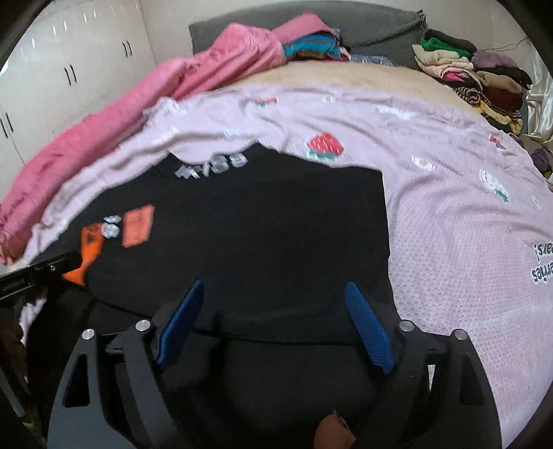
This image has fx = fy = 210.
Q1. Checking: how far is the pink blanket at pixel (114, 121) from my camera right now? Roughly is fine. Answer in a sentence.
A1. The pink blanket at pixel (114, 121) has a depth from the camera of 17 in.

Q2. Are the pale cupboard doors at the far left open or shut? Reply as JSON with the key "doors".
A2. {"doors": "shut"}

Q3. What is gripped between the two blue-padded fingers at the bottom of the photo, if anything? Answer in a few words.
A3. Nothing, the fingers are apart

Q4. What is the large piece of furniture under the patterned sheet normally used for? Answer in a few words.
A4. Sleeping or resting on

